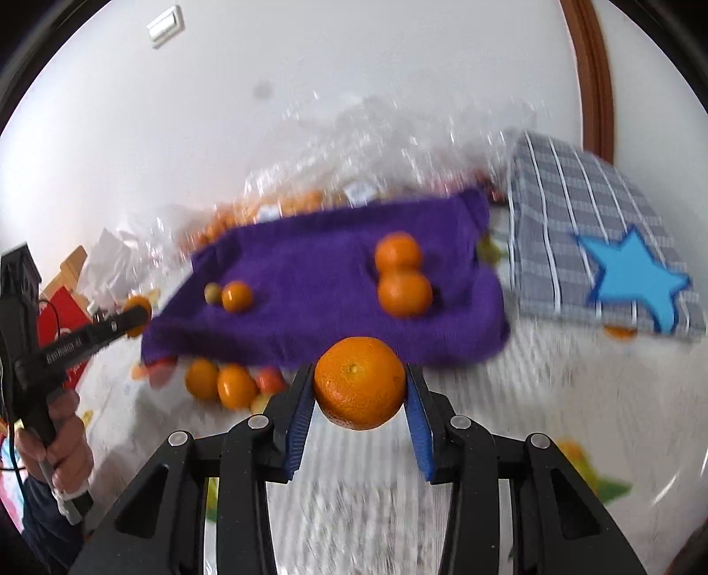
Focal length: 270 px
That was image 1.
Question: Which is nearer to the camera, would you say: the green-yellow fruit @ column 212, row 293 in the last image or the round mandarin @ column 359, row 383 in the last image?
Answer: The round mandarin.

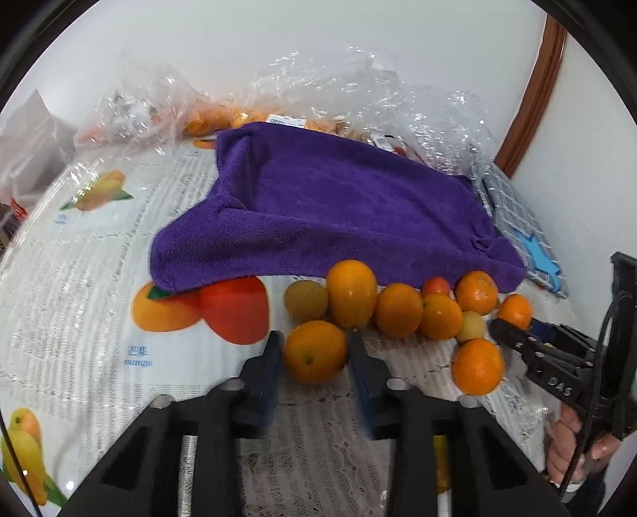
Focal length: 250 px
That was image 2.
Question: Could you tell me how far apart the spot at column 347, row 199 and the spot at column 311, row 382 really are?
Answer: 18.8 cm.

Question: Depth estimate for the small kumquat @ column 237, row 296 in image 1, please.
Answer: 26.1 cm.

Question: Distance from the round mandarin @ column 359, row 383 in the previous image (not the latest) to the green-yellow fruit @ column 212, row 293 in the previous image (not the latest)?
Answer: 25.8 cm.

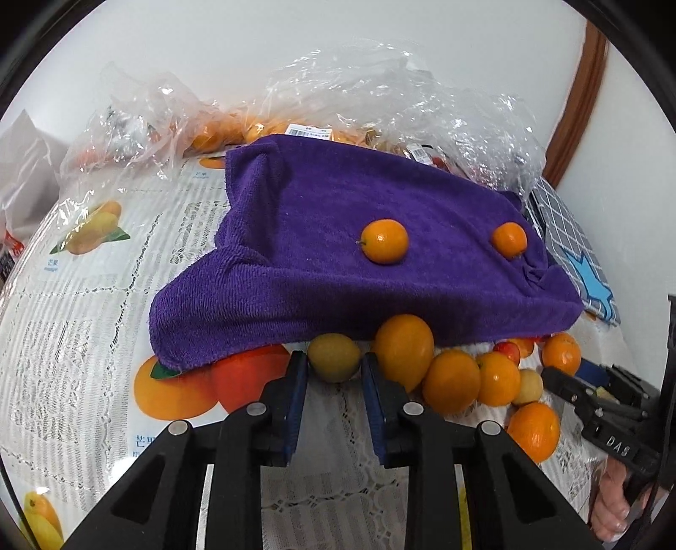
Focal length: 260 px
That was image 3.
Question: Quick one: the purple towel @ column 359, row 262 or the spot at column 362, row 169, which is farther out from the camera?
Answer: The spot at column 362, row 169.

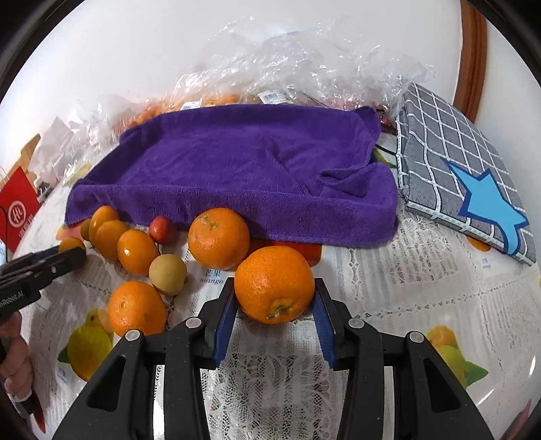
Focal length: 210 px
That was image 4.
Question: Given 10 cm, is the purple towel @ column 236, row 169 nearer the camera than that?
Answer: No.

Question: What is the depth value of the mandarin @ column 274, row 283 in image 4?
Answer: 9.4 cm.

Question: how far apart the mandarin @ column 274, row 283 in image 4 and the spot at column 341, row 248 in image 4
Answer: 7.4 cm.

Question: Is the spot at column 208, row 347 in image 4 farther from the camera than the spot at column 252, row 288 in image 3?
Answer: No.

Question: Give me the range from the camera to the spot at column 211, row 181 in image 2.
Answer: 21.2 cm.

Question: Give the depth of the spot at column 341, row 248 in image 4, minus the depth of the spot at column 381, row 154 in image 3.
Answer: -11.4 cm.

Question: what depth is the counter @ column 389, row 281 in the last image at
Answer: 12.7 cm.

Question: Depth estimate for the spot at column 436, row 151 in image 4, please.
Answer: 20.6 cm.

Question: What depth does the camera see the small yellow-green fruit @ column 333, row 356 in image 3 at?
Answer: 11.3 cm.

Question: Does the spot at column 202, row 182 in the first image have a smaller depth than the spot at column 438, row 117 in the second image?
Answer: No.

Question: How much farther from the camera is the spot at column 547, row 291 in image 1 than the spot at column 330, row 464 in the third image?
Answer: 8.0 cm.

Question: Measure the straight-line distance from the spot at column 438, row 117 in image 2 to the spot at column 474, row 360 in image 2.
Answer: 40.2 cm.

